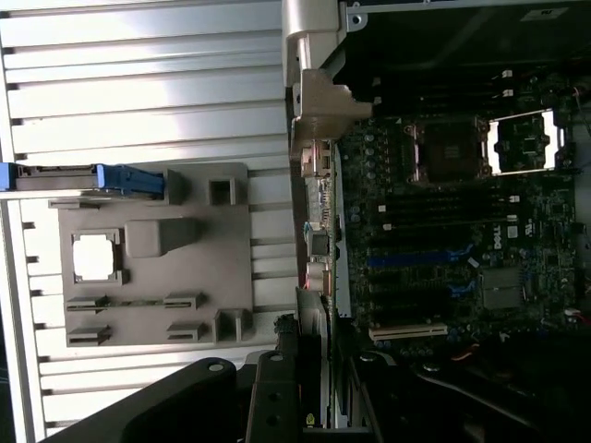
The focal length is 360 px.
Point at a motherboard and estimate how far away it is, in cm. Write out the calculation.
Position in the image: (460, 249)
Edges: (456, 117), (465, 342)
Size in the image = sqrt((465 - 456)^2 + (342 - 117)^2) = 225 px
True size ≈ 25.6 cm
Distance = focal length * true size / size in the image = 360 * 25.6 / 225 = 41.0 cm
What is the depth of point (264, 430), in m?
0.071
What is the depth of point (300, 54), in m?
0.262
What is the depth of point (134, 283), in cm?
42.0
